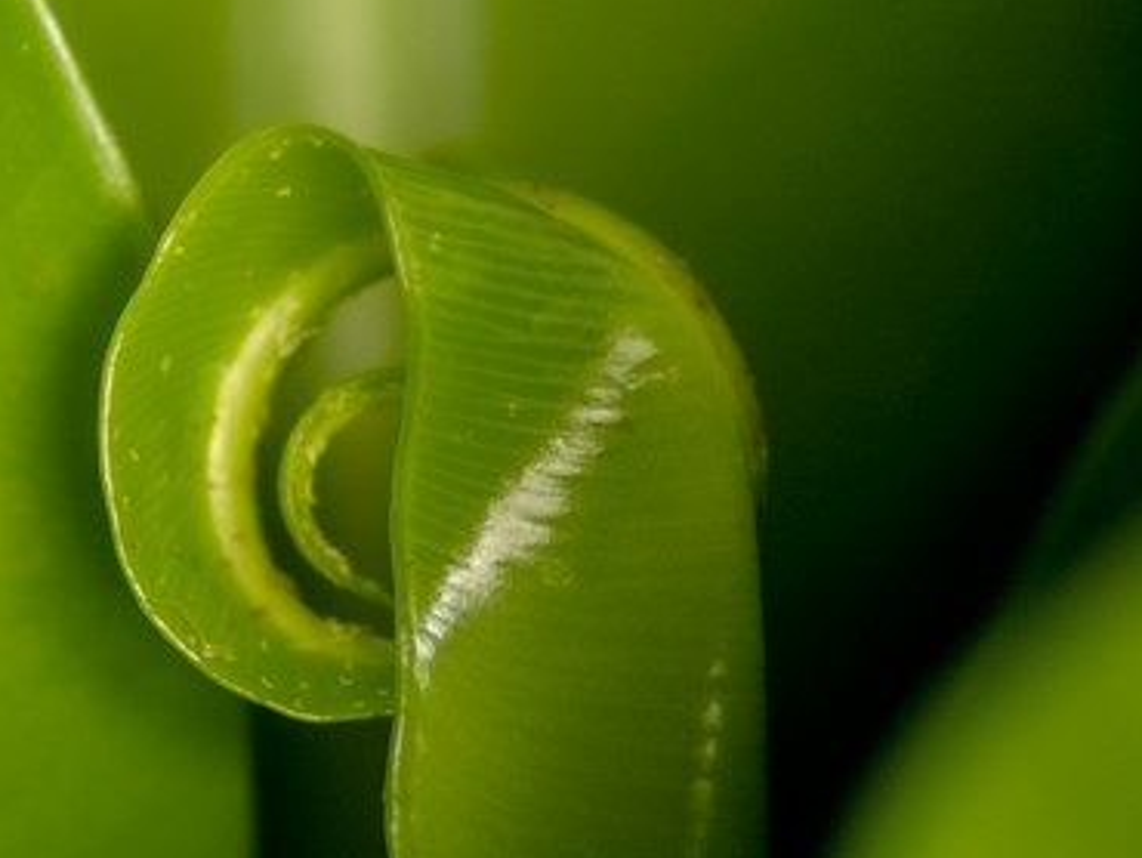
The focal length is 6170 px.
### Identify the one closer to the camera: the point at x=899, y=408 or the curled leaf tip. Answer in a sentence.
It's the curled leaf tip.

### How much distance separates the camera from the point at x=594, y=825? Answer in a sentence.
The point at x=594, y=825 sits about 18.8 centimetres away.

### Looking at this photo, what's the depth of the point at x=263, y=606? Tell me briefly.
About 19.8 centimetres.

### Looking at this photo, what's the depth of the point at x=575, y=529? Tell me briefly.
Approximately 18.8 centimetres.

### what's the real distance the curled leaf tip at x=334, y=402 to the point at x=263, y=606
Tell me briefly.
Approximately 0.7 centimetres.

